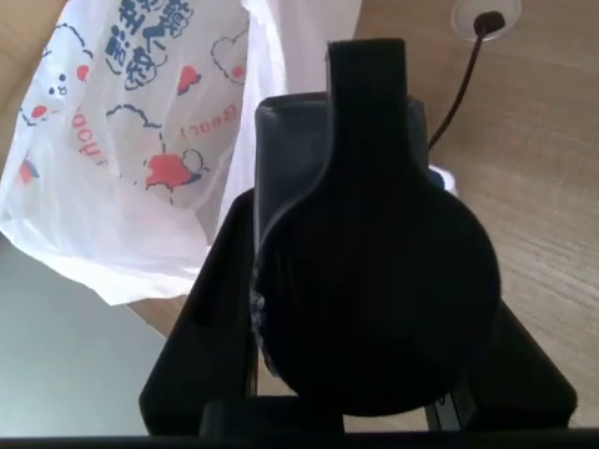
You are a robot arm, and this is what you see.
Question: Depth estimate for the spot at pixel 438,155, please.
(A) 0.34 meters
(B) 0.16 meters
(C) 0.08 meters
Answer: (A) 0.34 meters

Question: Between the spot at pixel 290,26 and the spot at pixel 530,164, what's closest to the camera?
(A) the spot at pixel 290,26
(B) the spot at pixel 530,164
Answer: (A) the spot at pixel 290,26

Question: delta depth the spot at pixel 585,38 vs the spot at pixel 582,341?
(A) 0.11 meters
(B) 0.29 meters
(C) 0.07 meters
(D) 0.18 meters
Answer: (C) 0.07 meters

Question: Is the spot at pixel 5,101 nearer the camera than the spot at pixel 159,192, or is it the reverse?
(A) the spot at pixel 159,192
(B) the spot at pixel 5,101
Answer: (A) the spot at pixel 159,192

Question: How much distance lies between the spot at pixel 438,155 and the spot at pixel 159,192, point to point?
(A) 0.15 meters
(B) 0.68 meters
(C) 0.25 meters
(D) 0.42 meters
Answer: (C) 0.25 meters

